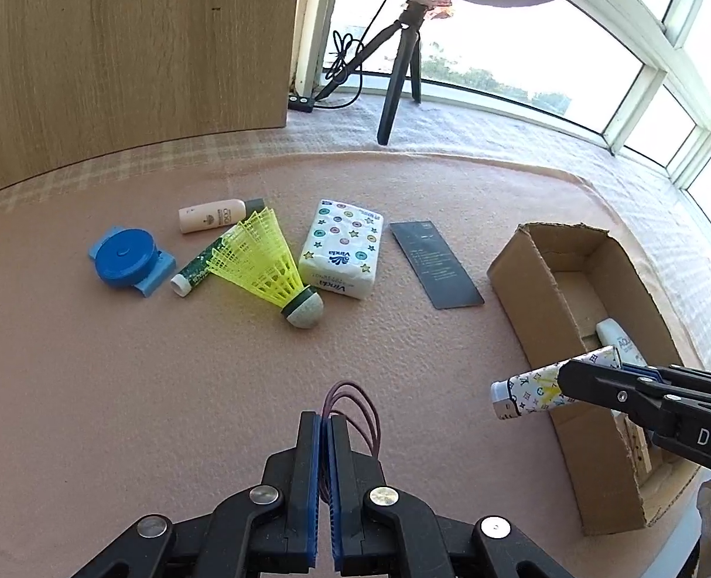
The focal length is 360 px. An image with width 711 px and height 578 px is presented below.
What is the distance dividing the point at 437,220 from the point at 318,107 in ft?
0.764

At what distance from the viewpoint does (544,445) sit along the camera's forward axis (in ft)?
0.762

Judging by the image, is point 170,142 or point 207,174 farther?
point 170,142

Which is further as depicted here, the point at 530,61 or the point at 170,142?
the point at 530,61

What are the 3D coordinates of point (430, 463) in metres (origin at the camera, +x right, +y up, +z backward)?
(0.050, -0.109, -0.207)

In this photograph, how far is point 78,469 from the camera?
14.8cm

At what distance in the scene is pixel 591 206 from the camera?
1.635 ft

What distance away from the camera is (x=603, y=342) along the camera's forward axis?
297mm

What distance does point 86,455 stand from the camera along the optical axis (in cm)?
15.5

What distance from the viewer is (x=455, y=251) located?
12.93 inches

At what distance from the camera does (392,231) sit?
31.9cm

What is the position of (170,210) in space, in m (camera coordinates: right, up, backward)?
(-0.159, 0.072, -0.281)

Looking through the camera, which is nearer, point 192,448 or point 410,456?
point 192,448

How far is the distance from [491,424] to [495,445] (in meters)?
0.016

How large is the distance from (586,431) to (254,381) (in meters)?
0.236

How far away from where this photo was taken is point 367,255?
0.258m

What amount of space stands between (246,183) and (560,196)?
445 millimetres

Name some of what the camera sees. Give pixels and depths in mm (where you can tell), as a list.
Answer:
- green-patterned stick tube (200, 265): 237 mm
- grey cap (254, 207)
